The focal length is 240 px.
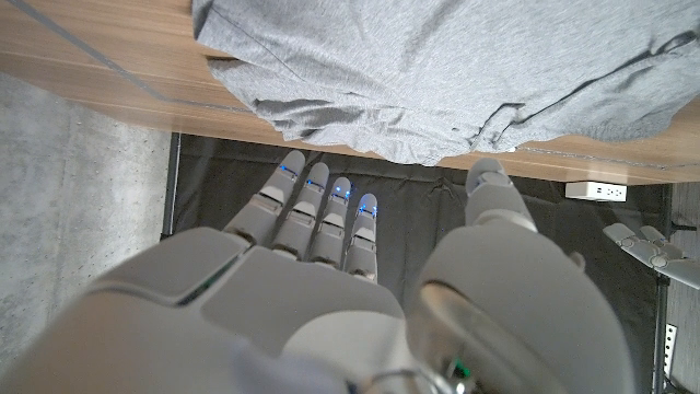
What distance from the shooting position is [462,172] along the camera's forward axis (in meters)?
0.756

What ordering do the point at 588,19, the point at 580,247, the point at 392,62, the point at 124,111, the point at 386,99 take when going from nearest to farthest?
the point at 588,19 < the point at 392,62 < the point at 386,99 < the point at 124,111 < the point at 580,247

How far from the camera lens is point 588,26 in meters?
0.186

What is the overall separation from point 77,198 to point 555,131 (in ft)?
2.970

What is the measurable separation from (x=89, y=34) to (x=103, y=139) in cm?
42.2

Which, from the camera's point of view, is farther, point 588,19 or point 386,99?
point 386,99

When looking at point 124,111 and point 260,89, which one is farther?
point 124,111

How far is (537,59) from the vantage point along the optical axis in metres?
0.231

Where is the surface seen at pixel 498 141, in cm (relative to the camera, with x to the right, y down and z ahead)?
(25.6, -9.5, 40.6)

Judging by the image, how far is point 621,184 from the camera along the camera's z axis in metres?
0.765

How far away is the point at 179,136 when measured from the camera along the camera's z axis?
2.193ft

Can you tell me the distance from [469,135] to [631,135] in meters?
0.192

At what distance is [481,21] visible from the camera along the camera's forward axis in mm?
195

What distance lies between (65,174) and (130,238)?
22.9 centimetres

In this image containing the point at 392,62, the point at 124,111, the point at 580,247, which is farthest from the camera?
the point at 580,247

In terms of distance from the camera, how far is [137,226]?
2.258 ft

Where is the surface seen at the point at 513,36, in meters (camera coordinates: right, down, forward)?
(0.144, -0.132, 0.208)

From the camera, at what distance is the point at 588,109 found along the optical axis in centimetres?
29.1

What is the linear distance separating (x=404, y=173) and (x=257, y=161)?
1.409 ft

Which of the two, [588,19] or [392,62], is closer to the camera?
[588,19]

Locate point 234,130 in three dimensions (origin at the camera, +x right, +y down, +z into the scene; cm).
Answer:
(-27.1, -16.3, 59.3)

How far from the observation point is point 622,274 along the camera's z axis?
0.818m

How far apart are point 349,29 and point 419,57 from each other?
0.247 ft
